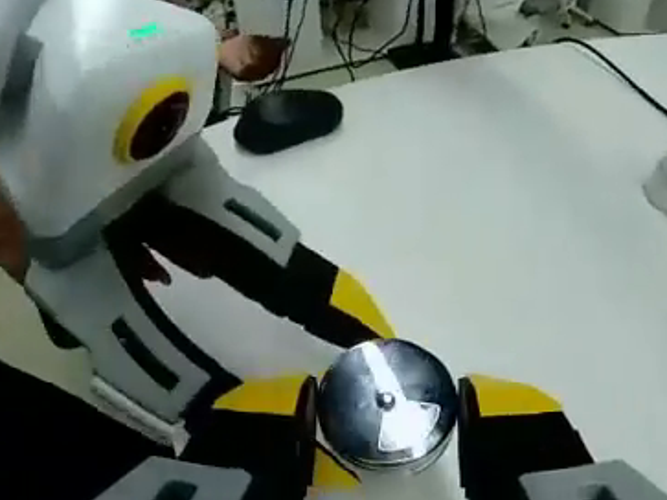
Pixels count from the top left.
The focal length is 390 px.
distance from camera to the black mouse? 12.7 in
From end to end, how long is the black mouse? 3.9 in
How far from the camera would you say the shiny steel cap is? 4.2 in
